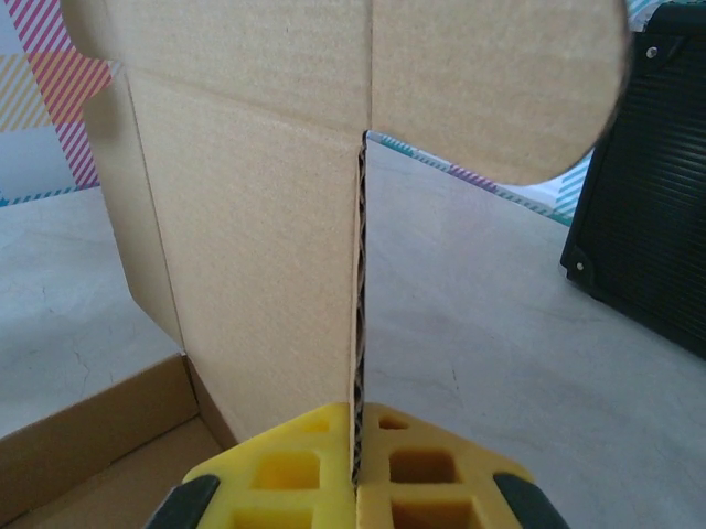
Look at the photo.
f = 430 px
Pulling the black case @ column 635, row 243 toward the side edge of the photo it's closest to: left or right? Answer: right
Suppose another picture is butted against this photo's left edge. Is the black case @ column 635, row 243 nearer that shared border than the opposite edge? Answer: no
